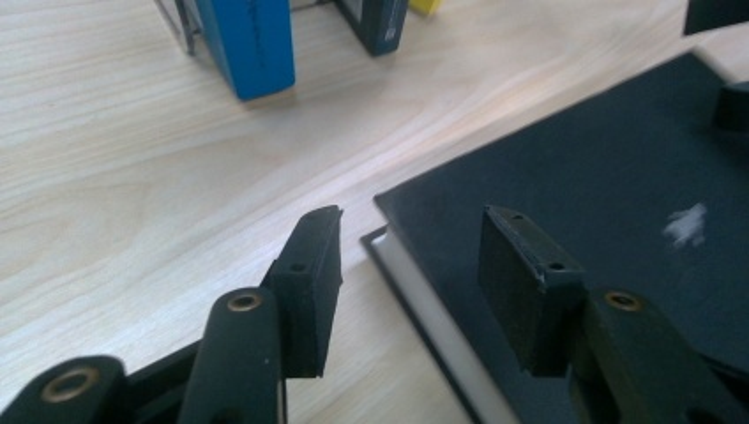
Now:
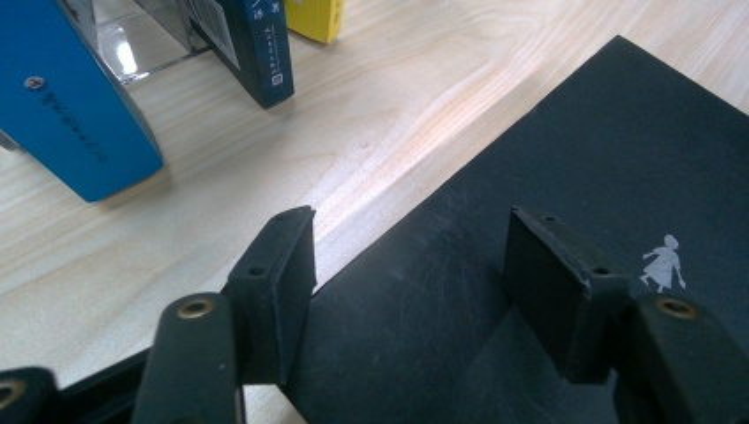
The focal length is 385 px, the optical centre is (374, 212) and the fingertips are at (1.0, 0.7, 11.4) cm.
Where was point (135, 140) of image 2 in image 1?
[287, 56]
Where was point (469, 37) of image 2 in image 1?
[548, 32]
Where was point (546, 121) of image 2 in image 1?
[598, 110]
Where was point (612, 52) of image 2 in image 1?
[676, 65]
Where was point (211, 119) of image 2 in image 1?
[328, 56]
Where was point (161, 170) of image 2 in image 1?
[291, 87]
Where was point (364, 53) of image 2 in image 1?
[456, 29]
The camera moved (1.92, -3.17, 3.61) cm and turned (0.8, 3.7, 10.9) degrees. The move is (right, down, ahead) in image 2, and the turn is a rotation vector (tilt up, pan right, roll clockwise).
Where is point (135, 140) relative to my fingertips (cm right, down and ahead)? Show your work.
Match in image 1: (287, 56)
Lens distortion: small
Corrected for the turn = (287, 56) rotated by (-0.8, -3.7, -10.9) degrees = (233, 81)
Parallax in x = 233 - 135 = 98 px
Pixels from centre = 233 - 374 = -141 px
Depth = (focal length * move right - pixels from centre * move ahead) / parallax = (385 * 1.92 - (-141) * 3.61) / 98 = (739.2 - (-509.01)) / 98 = 1248.21 / 98 = 12.7 cm
Right of the camera ~ -8.0 cm
Down from the camera ~ -2.4 cm
From the fingertips = (right, down, depth) - fingertips = (-8.0, -2.4, 12.7) - (1.0, 0.7, 11.4) = (-9.0, -3.1, 1.3) cm
Between the fingers? no
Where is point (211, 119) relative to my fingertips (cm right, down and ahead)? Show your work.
Match in image 1: (328, 56)
Lens distortion: small
Corrected for the turn = (328, 56) rotated by (-0.8, -3.7, -10.9) degrees = (275, 74)
Parallax in x = 275 - 211 = 64 px
Pixels from centre = 275 - 374 = -99 px
Depth = (focal length * move right - pixels from centre * move ahead) / parallax = (385 * 1.92 - (-99) * 3.61) / 64 = (739.2 - (-357.39)) / 64 = 1096.59 / 64 = 17.1 cm
Right of the camera = (x - centre x) * depth / focal length = (211 - 374) * 17.1 / 385 = -7.2 cm
Down from the camera = (y - centre y) * depth / focal length = (119 - 212) * 17.1 / 385 = -4.1 cm
From the fingertips = (right, down, depth) - fingertips = (-7.2, -4.1, 17.1) - (1.0, 0.7, 11.4) = (-8.2, -4.8, 5.7) cm
Between the fingers? no
